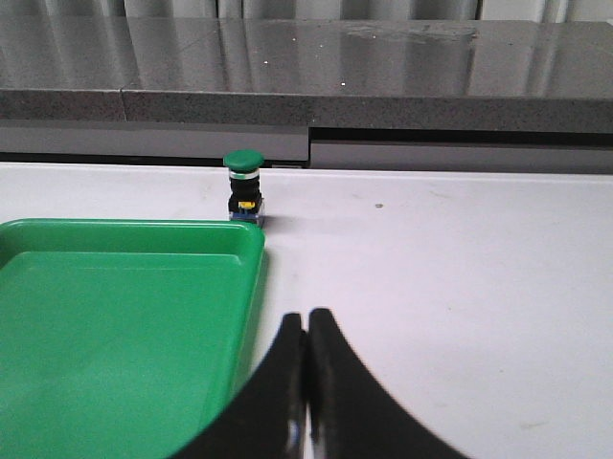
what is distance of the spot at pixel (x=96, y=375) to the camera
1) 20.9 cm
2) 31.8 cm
2
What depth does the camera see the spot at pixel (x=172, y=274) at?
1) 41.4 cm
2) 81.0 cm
1
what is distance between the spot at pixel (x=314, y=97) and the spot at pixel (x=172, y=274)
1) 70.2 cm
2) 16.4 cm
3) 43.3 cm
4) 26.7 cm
4
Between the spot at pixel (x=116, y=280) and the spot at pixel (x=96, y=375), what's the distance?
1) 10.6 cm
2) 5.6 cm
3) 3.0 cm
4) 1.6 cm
1
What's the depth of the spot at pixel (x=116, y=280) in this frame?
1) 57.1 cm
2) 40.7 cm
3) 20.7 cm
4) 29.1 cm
2
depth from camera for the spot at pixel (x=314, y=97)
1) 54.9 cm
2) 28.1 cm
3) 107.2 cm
1
